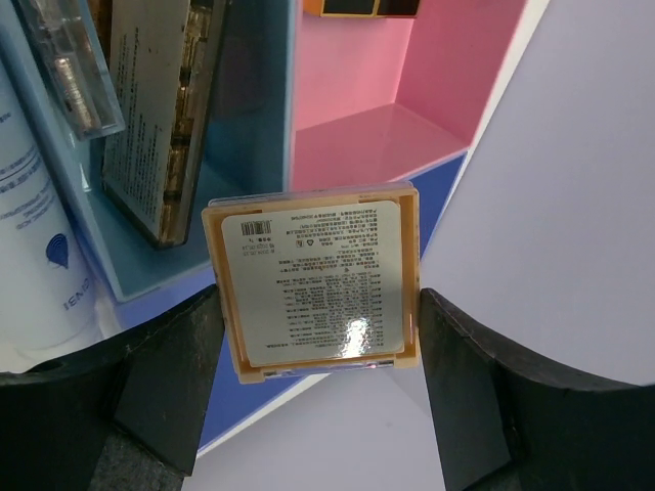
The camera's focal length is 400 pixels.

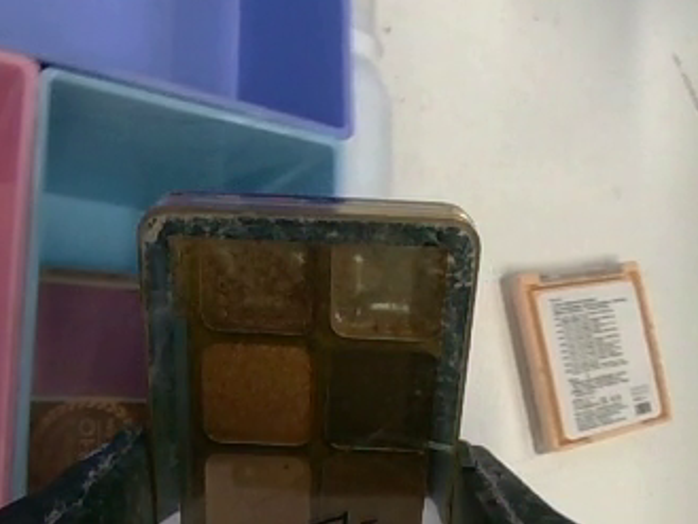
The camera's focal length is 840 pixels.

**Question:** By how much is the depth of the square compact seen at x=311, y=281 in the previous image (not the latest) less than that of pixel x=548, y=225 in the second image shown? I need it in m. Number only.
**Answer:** 0.216

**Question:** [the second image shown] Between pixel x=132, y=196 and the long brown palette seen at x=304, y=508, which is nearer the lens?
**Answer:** long brown palette seen at x=304, y=508

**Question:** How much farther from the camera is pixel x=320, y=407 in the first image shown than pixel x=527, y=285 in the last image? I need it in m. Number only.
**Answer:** 0.258

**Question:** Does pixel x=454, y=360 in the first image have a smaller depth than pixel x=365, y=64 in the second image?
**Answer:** yes

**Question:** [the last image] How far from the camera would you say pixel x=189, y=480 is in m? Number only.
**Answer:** 0.133

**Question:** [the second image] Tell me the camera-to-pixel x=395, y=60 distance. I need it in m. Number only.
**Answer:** 0.329

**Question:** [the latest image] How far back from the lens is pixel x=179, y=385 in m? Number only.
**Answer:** 0.128

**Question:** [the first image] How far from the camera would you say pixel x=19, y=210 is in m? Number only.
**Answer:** 0.134

